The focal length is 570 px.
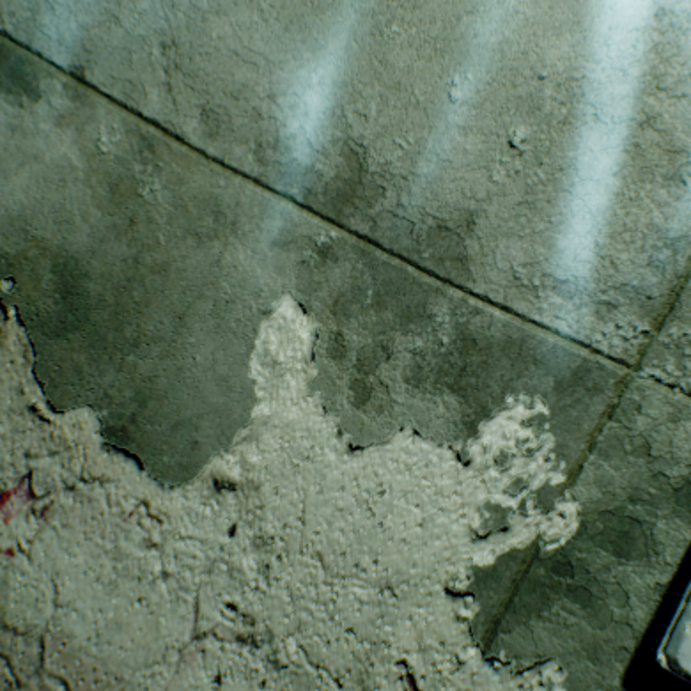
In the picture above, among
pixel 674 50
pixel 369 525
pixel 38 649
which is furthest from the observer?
pixel 38 649

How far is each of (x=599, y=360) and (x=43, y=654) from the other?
148 centimetres

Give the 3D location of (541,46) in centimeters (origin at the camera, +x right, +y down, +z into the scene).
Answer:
(42, -63, 117)

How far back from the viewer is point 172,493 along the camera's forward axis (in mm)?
1428

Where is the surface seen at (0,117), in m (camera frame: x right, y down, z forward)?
(-0.85, -0.56, 1.48)

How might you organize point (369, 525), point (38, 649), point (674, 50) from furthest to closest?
point (38, 649) → point (369, 525) → point (674, 50)

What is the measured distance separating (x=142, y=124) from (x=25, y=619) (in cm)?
124

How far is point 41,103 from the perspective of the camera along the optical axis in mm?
1463

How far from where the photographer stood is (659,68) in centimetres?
107

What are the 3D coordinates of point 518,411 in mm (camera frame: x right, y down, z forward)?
(389, 148, 1238)

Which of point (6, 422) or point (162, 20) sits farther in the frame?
point (6, 422)

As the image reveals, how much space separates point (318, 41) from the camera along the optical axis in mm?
1328

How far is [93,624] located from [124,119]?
4.05ft

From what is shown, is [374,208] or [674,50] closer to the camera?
[674,50]

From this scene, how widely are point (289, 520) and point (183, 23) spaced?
3.98 ft

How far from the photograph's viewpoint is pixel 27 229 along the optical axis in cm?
149

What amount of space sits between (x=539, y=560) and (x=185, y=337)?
0.98m

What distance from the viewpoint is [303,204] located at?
140cm

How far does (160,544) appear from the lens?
1.42 meters

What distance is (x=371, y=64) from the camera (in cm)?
130

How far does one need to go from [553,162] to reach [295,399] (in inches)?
31.7

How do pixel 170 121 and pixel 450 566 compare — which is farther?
pixel 170 121

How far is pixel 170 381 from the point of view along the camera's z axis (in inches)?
57.4
